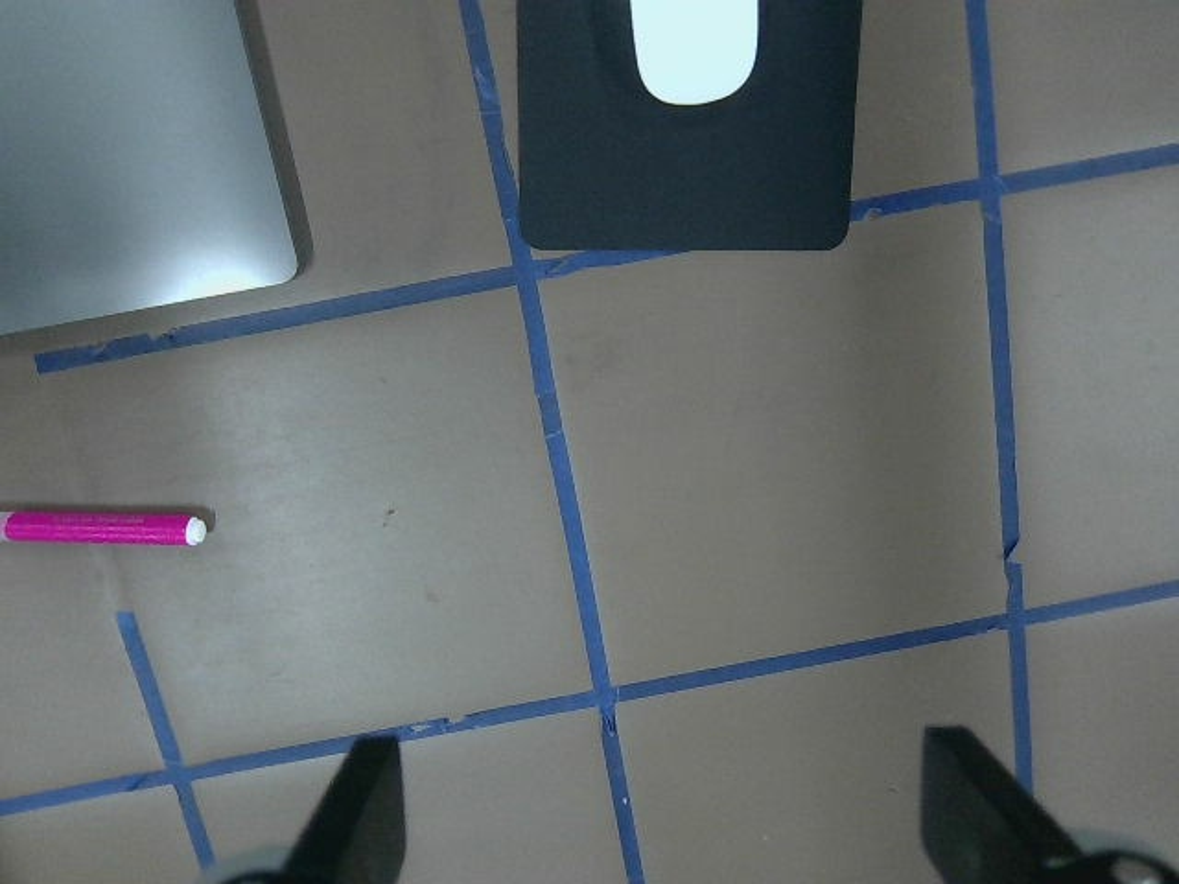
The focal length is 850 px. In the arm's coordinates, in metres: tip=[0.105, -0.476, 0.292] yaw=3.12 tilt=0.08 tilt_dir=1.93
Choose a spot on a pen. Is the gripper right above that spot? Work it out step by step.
Pen: pixel (104, 531)
Going straight down, the gripper lands at: (600, 456)
Offset right in the image ≈ -0.258 m
Offset up in the image ≈ -0.034 m
Image right, in the arm's axes = (cos(yaw), sin(yaw)) = (cos(3.12), sin(3.12)) = (-1.000, 0.022)
Image up, in the arm's axes = (-sin(yaw), cos(yaw)) = (-0.022, -1.000)
Move = offset right * image right + offset up * image up = -0.258 * (-1.000, 0.022) + (-0.034) * (-0.022, -1.000) = (0.259, 0.028) m
New position = tip + move = (0.105, -0.476) + (0.259, 0.028) = (0.364, -0.448) m
Length of the move = sqrt(0.259^2 + 0.028^2) = 0.261 m
Lined up (within 0.02 m)? 0.261 >= 0.02, so no
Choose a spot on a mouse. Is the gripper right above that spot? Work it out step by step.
Mouse: pixel (699, 48)
Going straight down, the gripper lands at: (600, 456)
Offset right in the image ≈ 0.047 m
Offset up in the image ≈ 0.196 m
Image right, in the arm's axes = (cos(yaw), sin(yaw)) = (cos(3.12), sin(3.12)) = (-1.000, 0.022)
Image up, in the arm's axes = (-sin(yaw), cos(yaw)) = (-0.022, -1.000)
Move = offset right * image right + offset up * image up = 0.047 * (-1.000, 0.022) + 0.196 * (-0.022, -1.000) = (-0.051, -0.195) m
New position = tip + move = (0.105, -0.476) + (-0.051, -0.195) = (0.054, -0.671) m
Length of the move = sqrt((-0.051)^2 + (-0.195)^2) = 0.202 m
Lined up (within 0.02 m)? 0.202 >= 0.02, so no
